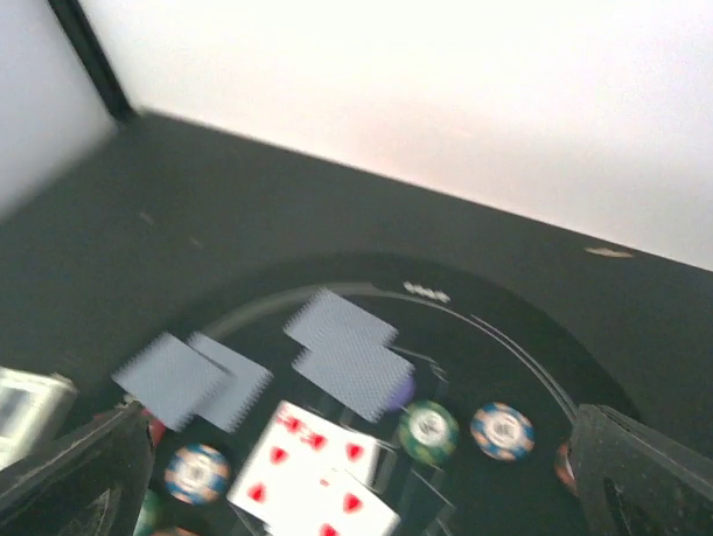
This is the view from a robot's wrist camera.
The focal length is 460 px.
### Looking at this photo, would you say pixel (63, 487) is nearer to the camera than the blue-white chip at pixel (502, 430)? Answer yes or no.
Yes

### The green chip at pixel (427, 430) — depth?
34.0 centimetres

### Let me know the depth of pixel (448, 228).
49.6 centimetres

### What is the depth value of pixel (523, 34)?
37.3 centimetres

